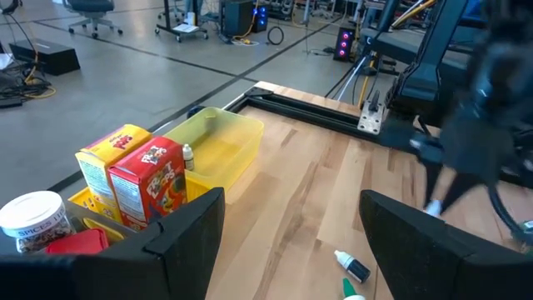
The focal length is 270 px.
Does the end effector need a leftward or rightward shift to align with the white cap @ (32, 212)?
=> Left!
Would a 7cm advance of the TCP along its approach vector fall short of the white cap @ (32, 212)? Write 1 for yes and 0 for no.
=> 1
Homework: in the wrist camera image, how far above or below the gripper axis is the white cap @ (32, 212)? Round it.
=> 7cm down in the tool frame.
